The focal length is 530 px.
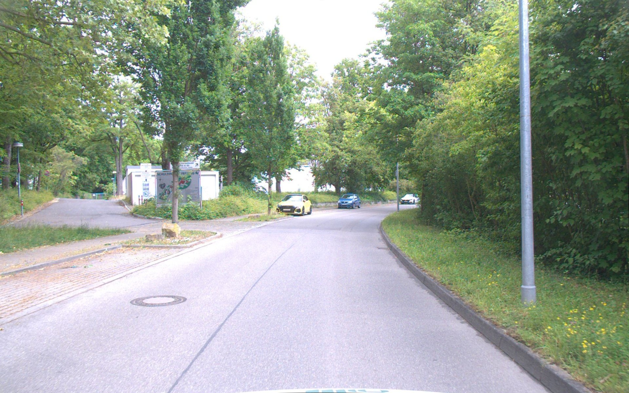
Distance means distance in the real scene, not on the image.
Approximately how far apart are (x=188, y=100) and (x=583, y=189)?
11.6 meters

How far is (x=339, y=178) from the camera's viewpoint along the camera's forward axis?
6197cm

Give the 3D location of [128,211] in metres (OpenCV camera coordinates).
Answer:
(-12.87, 1.15, 35.61)

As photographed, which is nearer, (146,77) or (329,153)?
(146,77)

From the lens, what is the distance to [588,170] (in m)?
7.70

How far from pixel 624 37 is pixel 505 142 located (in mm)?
5482

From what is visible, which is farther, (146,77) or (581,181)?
(146,77)

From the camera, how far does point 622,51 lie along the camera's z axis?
6.76 m

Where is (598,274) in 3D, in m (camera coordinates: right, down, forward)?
(4.78, 1.32, 9.08)

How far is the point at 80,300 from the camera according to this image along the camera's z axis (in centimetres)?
774

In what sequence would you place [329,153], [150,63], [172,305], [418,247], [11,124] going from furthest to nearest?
1. [329,153]
2. [11,124]
3. [150,63]
4. [418,247]
5. [172,305]

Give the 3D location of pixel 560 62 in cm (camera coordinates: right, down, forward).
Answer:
(341, -176, 748)

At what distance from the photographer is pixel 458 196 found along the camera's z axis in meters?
21.0

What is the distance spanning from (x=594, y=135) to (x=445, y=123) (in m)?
8.61

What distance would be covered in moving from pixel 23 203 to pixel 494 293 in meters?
35.4

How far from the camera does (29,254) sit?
496 inches

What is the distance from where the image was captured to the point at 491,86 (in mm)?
9855

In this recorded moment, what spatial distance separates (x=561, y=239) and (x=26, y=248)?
12.7 metres

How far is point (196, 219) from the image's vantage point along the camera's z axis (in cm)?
2941

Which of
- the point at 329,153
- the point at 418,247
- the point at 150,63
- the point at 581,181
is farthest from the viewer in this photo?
the point at 329,153

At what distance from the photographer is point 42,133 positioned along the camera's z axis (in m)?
39.3

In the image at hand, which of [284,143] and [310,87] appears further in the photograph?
[310,87]

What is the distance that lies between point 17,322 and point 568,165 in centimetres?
904
